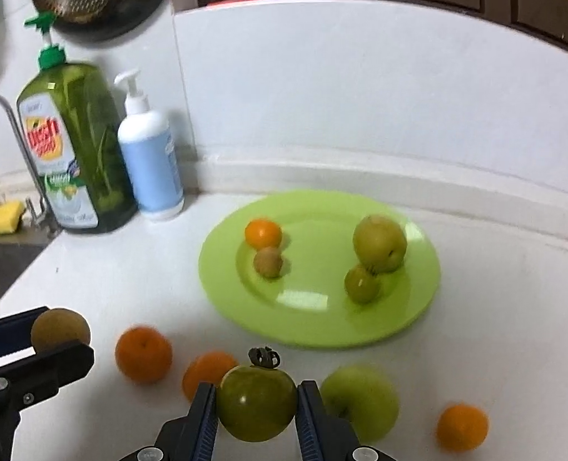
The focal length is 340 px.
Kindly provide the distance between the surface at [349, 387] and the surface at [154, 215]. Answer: 0.318m
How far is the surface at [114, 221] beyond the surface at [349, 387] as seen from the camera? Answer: 0.224m
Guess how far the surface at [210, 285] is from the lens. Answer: 0.280m
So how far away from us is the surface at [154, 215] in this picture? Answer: 0.399m
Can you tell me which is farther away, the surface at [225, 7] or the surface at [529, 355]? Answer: the surface at [225, 7]
